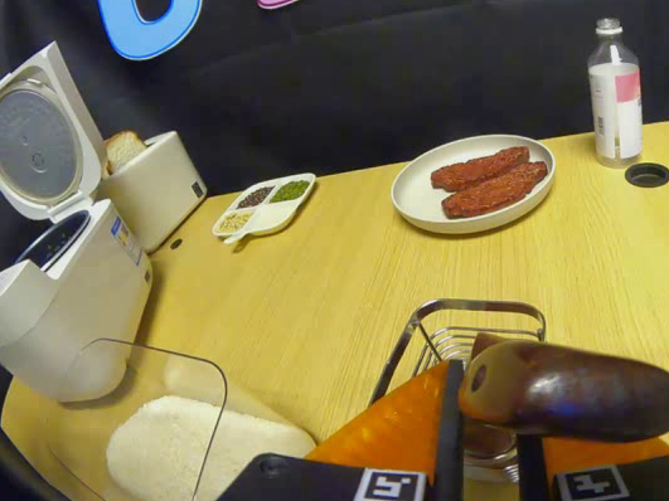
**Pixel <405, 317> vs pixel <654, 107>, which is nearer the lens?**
pixel <405, 317>

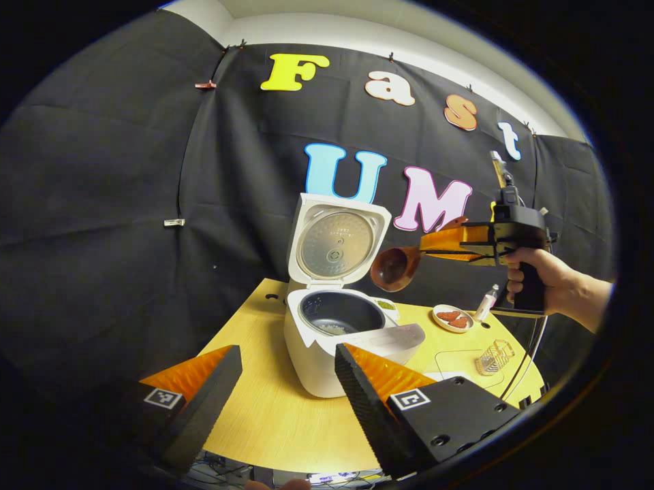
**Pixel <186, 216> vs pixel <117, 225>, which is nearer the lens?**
pixel <117, 225>

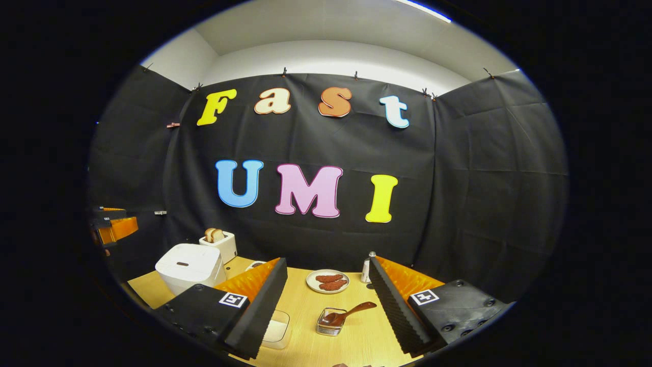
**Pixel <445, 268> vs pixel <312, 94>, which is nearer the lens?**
pixel <445, 268>

